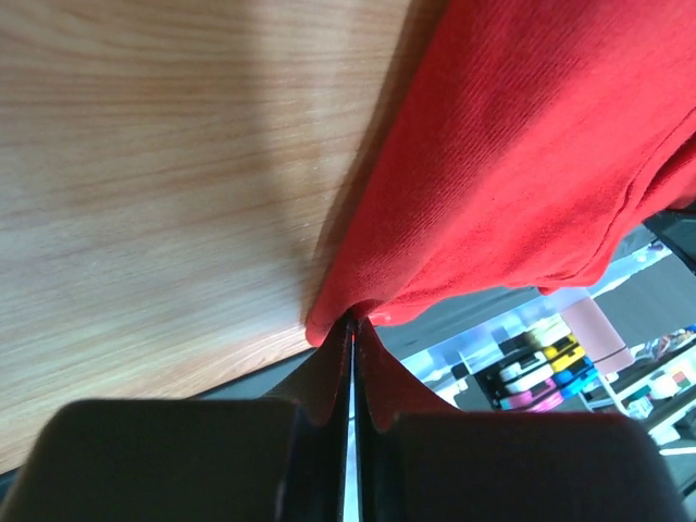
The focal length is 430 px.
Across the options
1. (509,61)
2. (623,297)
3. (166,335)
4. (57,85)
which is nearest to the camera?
(57,85)

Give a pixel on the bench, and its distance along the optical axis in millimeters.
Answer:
(163, 163), 56 millimeters

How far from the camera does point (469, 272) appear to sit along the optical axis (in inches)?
6.28

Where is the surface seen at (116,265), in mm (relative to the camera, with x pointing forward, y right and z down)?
(71, -40, 0)

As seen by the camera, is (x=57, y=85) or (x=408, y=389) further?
(x=408, y=389)

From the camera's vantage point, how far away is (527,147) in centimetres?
9.4

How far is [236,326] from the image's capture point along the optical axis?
120mm

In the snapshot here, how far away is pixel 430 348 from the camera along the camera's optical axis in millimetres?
322

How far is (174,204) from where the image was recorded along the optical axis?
64mm

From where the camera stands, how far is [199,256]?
3.12 inches

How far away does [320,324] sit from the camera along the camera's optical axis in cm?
14.1

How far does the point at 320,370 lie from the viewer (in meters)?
0.093

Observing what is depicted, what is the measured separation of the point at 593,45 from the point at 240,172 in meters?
0.060

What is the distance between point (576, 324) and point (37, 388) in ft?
2.810

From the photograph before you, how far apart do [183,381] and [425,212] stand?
0.342 ft

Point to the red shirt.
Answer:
[511, 163]

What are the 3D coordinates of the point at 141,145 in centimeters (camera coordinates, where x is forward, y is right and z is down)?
(5.2, -2.6, -1.5)

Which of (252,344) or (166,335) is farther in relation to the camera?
(252,344)
